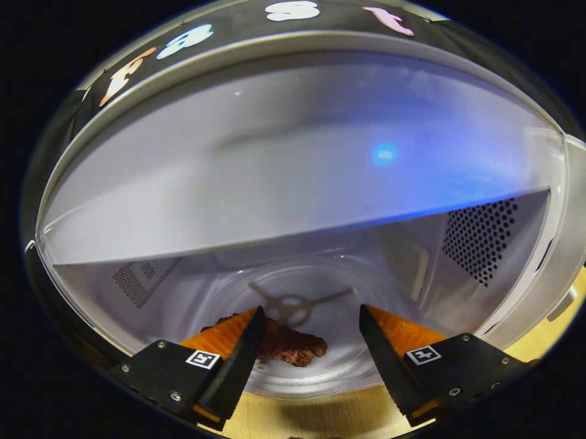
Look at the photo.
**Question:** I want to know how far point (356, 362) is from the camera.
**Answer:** 12.7 cm

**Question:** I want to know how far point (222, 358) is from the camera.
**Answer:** 7.0 cm

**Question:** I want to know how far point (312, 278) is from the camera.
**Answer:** 27.5 cm

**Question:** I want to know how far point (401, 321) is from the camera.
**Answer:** 9.8 cm

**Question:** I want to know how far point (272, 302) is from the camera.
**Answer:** 23.8 cm

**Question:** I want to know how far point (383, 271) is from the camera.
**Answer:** 24.1 cm

